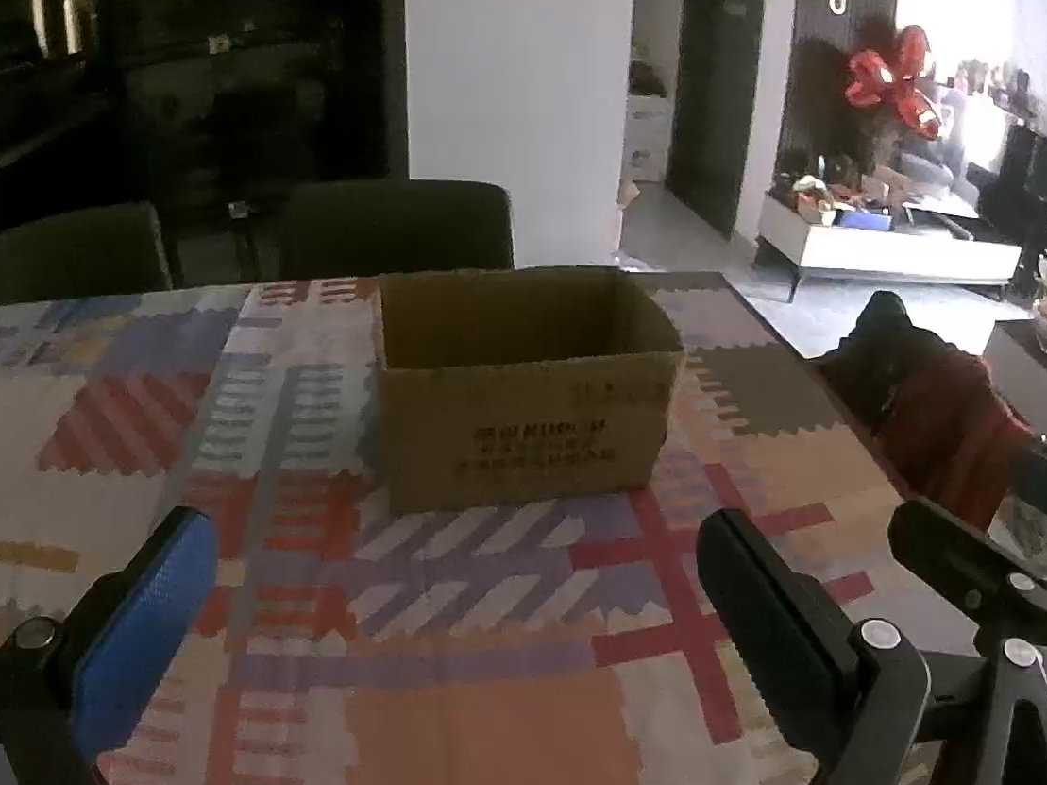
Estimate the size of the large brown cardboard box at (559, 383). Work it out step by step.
Physical span ≈ 22.0 cm
Edges: (380, 395), (676, 376)
Span in pixels = √((676 - 380)² + (395 - 376)²) = 297 px
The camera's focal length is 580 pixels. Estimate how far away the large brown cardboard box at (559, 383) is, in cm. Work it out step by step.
Distance from the camera = focal length · physical span / span in pixels = 580 · 22.0 / 297 = 43.0 cm
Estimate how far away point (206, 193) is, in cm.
159.7
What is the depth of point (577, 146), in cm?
151.8
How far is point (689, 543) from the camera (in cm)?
44.0
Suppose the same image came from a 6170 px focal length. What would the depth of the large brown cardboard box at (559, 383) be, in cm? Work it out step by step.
Distance from the camera = focal length · physical span / span in pixels = 6170 · 22.0 / 297 = 457.0 cm
